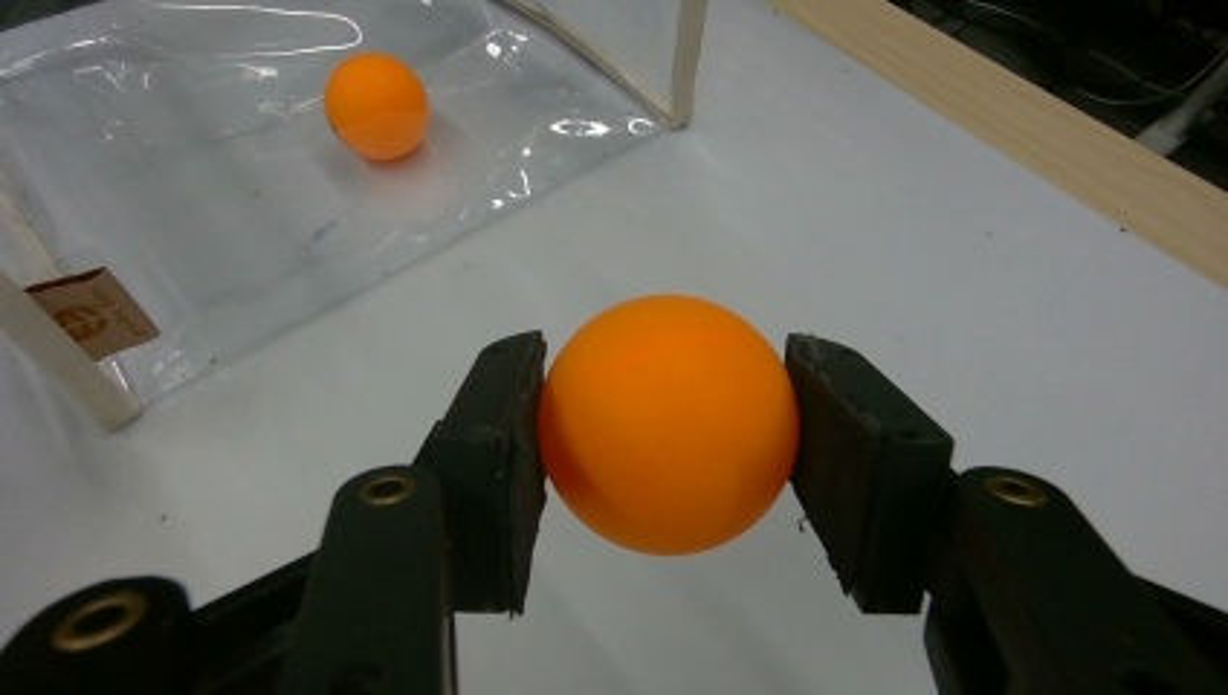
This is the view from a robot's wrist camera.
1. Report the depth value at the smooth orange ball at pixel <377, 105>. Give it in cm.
24.1 centimetres
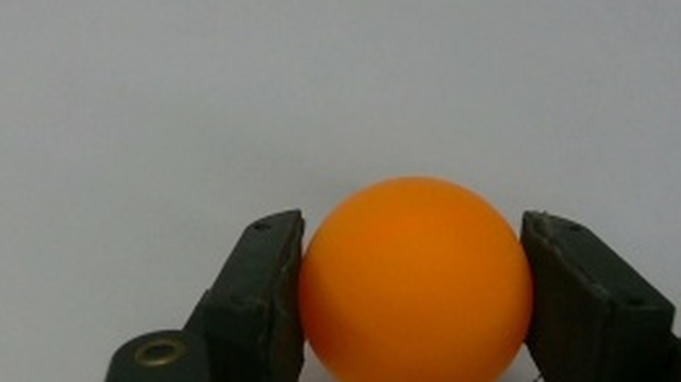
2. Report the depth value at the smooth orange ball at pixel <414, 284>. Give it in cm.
7.8 centimetres
